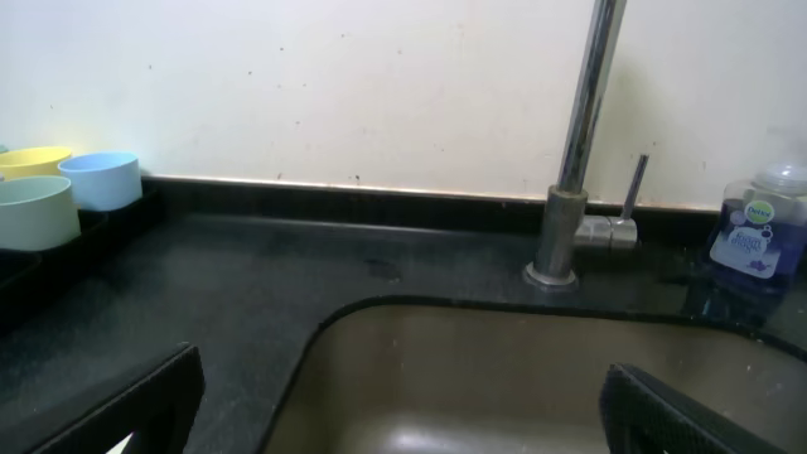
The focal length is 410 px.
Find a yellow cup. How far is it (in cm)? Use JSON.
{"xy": [29, 162], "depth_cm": 49.9}
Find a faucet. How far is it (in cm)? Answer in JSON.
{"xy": [573, 228], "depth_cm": 40.7}
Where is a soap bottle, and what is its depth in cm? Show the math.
Location: (754, 247)
Opposite edges: (742, 290), (782, 163)
Size in pixels = √((782 - 742)² + (290 - 163)²) = 133 px
Actual size ≈ 13.9 cm
Distance = focal length × actual size / size in pixels = 410 × 13.9 / 133 = 42.8 cm
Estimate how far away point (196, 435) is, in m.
0.263
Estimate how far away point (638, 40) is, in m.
0.439
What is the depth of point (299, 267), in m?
0.454
